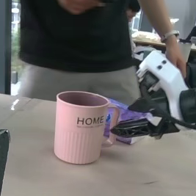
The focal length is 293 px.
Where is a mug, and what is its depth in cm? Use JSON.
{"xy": [80, 128], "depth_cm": 40.4}
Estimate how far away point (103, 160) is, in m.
0.452
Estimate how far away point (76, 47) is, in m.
0.850
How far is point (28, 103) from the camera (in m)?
0.696
